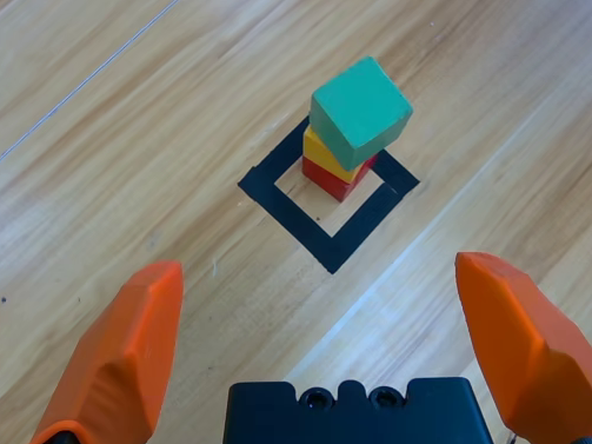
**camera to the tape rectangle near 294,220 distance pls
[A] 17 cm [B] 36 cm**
[B]

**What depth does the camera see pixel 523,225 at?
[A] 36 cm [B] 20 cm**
[A]

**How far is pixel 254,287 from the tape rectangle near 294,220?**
6 cm.

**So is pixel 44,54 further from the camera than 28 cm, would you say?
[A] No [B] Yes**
[B]

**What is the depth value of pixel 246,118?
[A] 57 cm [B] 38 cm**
[B]

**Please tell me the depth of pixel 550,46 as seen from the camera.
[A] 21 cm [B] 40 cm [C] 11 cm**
[B]

